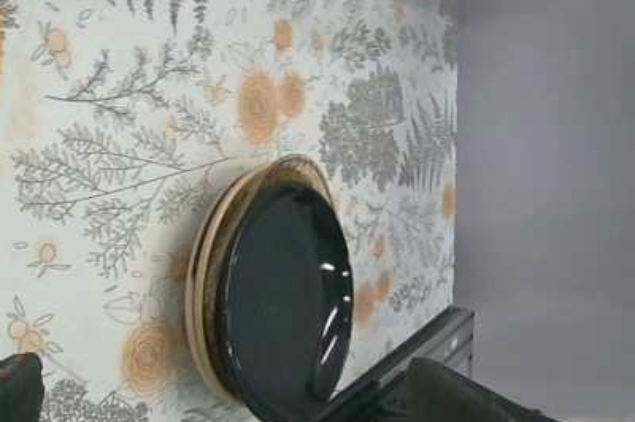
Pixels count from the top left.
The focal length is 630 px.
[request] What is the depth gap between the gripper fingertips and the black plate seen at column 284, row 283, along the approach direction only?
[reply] 17.4 cm.
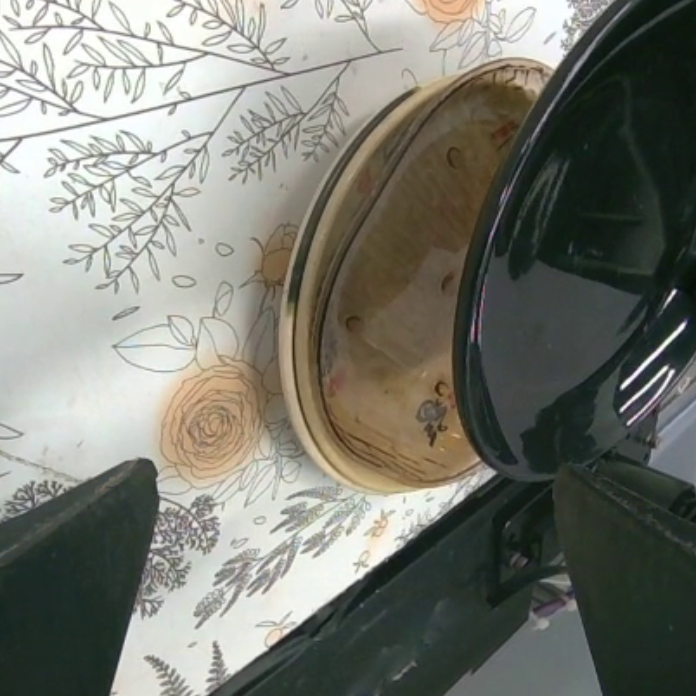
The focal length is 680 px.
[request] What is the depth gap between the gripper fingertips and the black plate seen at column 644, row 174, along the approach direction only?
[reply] 10.2 cm.
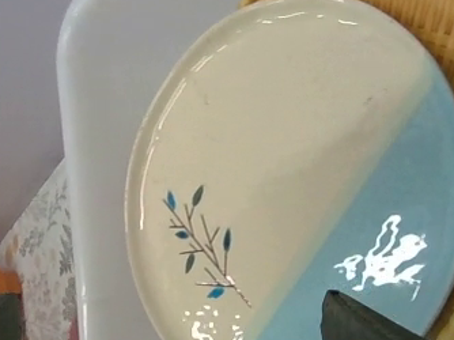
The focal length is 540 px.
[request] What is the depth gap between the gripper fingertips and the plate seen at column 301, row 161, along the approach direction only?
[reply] 11.2 cm.
